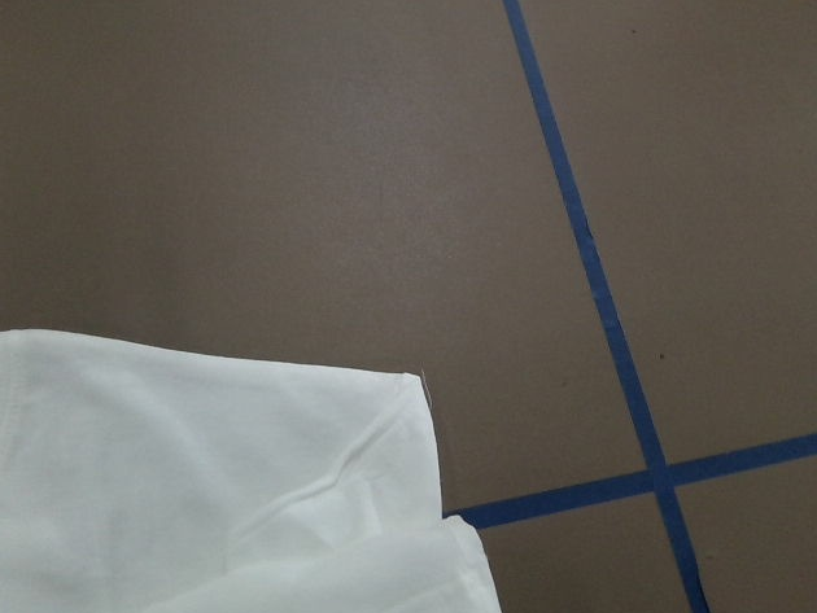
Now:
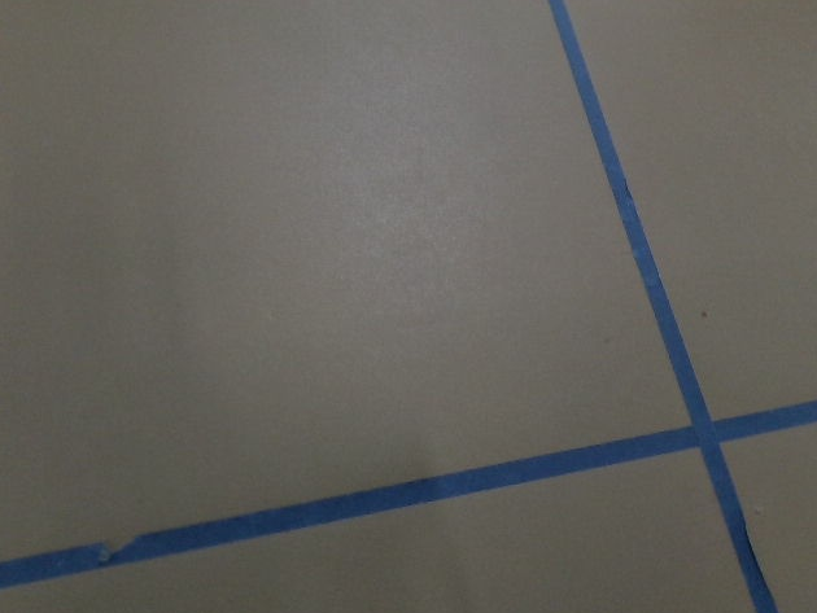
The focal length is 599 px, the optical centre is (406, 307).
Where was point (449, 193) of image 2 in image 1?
[410, 234]
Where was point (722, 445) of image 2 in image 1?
[677, 489]
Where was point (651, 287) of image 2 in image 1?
[610, 328]
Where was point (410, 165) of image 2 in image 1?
[372, 205]
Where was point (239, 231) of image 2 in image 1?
[198, 273]
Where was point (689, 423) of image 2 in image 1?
[644, 466]
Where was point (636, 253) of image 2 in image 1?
[595, 294]
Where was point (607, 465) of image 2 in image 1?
[562, 511]
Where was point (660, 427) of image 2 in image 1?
[615, 471]
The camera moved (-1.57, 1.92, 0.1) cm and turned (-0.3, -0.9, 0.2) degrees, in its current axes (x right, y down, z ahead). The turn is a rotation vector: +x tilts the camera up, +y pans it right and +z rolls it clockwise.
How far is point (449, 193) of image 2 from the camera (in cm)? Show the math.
Match in image 1: (410, 234)
Lens distortion: small
Without the rotation = (410, 234) rotated by (0.3, 0.9, -0.2) degrees = (419, 231)
Disparity in y = 231 - 193 = 38 px
Pixels from centre = 231 - 307 = -76 px
Depth = (focal length · move down - pixels from centre · move ahead) / disparity = (599 · 1.92 - (-76) · 0.1) / 38 = (1150.08 - (-7.6)) / 38 = 1157.68 / 38 = 30.5 cm
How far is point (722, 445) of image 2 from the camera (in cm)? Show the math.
Match in image 1: (677, 489)
Lens distortion: small
Without the rotation = (677, 489) rotated by (0.3, 0.9, -0.2) degrees = (689, 486)
Disparity in y = 486 - 445 = 41 px
Pixels from centre = 486 - 307 = 179 px
Depth = (focal length · move down - pixels from centre · move ahead) / disparity = (599 · 1.92 - 179 · 0.1) / 41 = (1150.08 - 17.9) / 41 = 1132.18 / 41 = 27.6 cm
